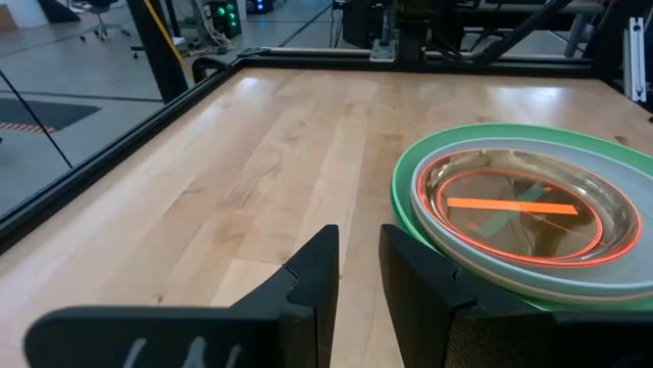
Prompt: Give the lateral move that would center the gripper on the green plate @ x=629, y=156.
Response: 28.1 centimeters to the right

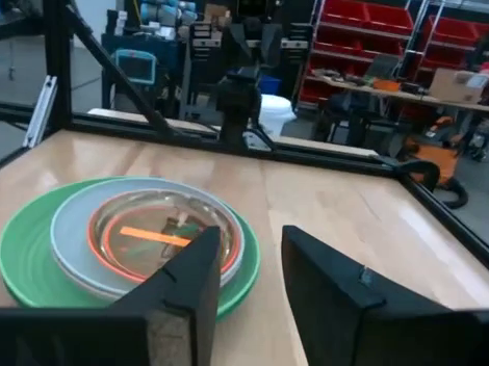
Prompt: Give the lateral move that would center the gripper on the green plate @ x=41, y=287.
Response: 15.2 centimeters to the left

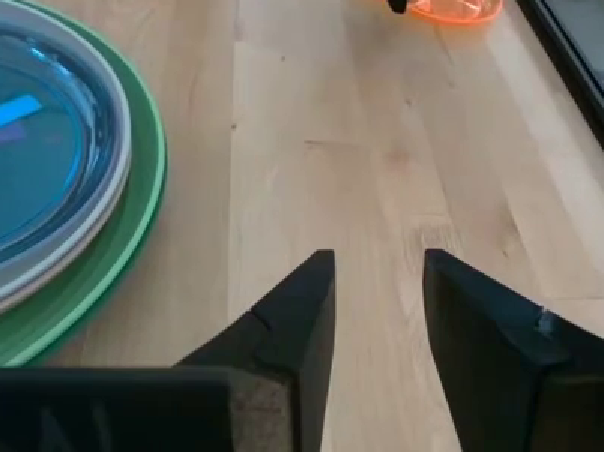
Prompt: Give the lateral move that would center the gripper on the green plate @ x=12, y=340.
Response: 12.3 centimeters to the left

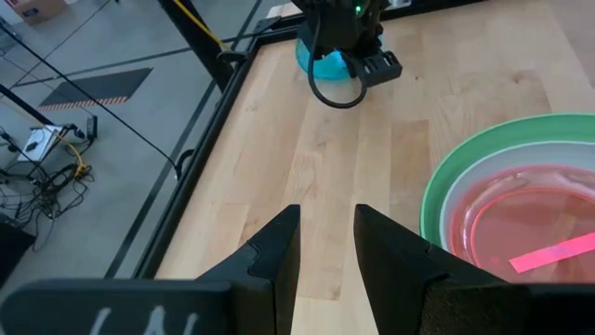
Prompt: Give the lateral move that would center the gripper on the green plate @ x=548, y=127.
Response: 25.0 centimeters to the right

